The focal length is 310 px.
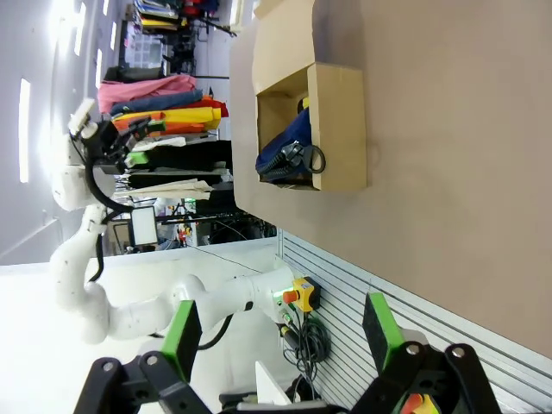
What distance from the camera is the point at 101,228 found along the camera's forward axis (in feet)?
2.334

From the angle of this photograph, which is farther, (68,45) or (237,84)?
(68,45)

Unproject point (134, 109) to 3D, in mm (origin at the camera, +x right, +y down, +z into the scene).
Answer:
(-926, -674, 1815)

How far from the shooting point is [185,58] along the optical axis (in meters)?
6.623

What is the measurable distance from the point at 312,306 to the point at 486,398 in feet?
2.789

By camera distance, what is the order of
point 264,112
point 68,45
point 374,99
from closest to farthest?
point 374,99, point 264,112, point 68,45

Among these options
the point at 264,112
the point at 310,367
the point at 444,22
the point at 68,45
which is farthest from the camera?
the point at 68,45

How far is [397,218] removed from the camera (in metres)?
0.404

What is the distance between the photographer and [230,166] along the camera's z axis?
2235 millimetres

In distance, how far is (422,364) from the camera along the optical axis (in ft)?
0.287

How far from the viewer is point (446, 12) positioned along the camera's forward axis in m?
0.268

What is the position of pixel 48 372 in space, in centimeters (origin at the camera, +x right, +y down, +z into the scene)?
(-163.2, 113.6, 158.8)

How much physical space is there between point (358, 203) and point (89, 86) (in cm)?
742.7

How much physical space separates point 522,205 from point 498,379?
1.072 feet

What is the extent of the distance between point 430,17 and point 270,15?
13.89 inches

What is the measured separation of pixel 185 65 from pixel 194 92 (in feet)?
18.669

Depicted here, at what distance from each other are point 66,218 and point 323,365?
4.779 m

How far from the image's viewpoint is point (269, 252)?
2221mm

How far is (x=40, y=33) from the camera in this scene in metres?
2.571

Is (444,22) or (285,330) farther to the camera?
(285,330)

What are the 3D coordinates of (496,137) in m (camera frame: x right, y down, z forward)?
(0.219, -0.076, 0.251)

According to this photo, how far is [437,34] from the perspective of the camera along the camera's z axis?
0.947 ft

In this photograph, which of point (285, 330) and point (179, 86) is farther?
point (179, 86)
